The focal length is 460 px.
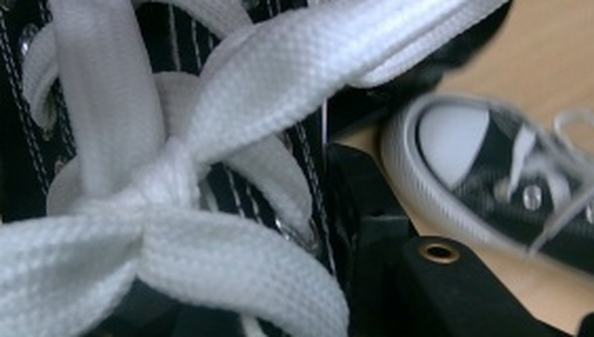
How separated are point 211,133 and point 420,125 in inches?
9.04

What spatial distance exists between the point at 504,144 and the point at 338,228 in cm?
22.5

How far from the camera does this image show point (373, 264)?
0.084 meters

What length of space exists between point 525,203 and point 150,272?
0.839 feet

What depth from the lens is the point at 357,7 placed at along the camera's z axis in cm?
7.5

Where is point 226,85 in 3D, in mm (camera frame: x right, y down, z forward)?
(-12, -14, 78)

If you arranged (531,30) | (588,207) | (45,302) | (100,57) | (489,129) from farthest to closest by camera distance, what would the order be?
(531,30), (489,129), (588,207), (100,57), (45,302)

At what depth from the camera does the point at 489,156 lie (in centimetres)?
27.9

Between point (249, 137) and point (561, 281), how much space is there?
30.6 cm

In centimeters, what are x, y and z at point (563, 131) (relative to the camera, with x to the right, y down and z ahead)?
(20.0, -2.7, 35.3)

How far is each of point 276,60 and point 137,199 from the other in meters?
0.032

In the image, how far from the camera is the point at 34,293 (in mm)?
59

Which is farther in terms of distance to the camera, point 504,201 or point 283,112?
point 504,201

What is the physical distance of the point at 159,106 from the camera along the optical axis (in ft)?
0.266

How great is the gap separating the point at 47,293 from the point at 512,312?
65 millimetres

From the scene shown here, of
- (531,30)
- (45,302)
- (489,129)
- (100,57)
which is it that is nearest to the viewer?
(45,302)

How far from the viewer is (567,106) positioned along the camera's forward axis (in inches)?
14.22

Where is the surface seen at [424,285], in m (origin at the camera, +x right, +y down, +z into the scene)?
(0.020, 0.018, 0.070)

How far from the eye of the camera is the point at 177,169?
0.076 meters

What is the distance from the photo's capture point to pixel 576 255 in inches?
10.62

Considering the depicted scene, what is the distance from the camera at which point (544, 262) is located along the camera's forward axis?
0.280m

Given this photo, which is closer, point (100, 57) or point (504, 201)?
point (100, 57)
